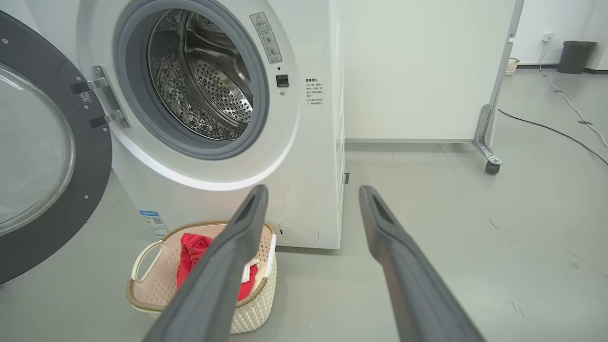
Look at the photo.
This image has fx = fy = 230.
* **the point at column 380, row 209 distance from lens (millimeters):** 89
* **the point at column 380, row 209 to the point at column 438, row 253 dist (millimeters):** 657
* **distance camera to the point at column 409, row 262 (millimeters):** 67
